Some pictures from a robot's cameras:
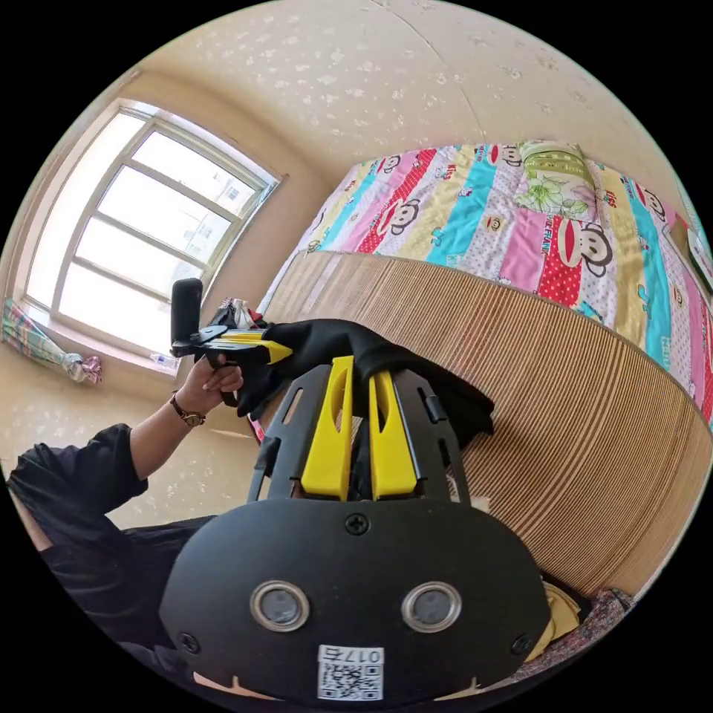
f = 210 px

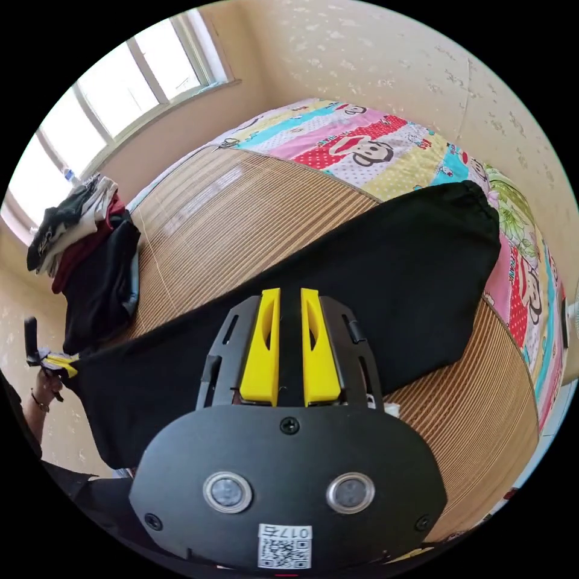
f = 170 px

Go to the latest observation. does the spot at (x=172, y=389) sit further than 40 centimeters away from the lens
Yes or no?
no
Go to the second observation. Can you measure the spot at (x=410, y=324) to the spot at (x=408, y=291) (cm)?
3.5 centimeters
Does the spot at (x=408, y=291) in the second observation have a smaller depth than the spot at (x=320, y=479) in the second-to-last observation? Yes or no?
no
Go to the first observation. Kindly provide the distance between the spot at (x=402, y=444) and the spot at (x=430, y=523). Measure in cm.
3.2 centimeters
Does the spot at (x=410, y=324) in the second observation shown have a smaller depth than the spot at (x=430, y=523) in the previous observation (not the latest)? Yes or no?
no
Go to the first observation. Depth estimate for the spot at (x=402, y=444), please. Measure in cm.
7.4 centimeters
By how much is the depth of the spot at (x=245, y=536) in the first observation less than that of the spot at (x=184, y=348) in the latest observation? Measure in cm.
13.9 centimeters
